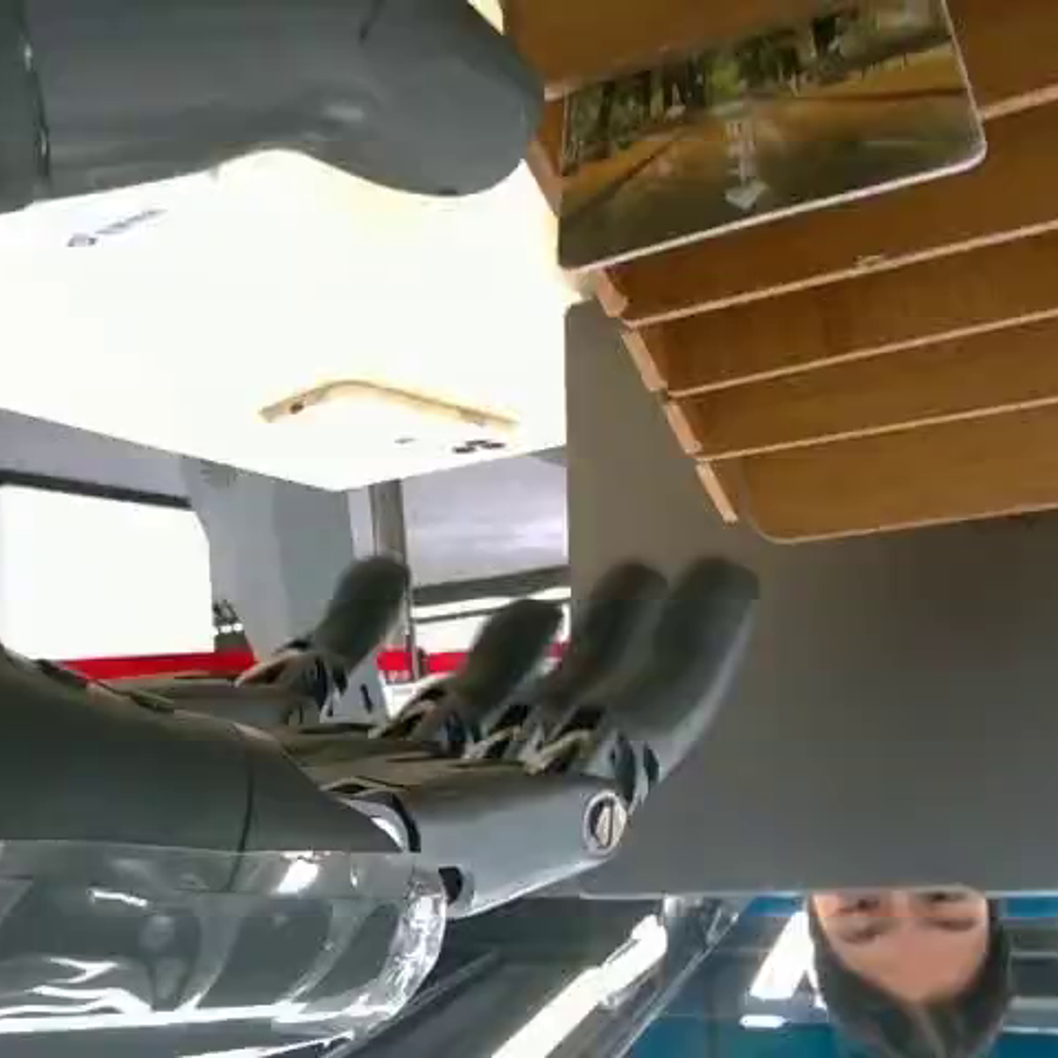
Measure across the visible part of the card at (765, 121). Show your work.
Real size: about 5.0 cm
Opposite edges: (562, 175), (962, 69)
Size in the image = sqrt((962 - 562)^2 + (175 - 69)^2) = 414 px
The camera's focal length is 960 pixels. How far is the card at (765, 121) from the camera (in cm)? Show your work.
Depth = focal length * real size / size in the image = 960 * 5.0 / 414 = 11.6 cm
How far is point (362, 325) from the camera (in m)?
0.415
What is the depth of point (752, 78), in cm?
12.2
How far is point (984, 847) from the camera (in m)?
0.283
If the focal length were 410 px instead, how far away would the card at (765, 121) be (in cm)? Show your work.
Depth = focal length * real size / size in the image = 410 * 5.0 / 414 = 5.0 cm
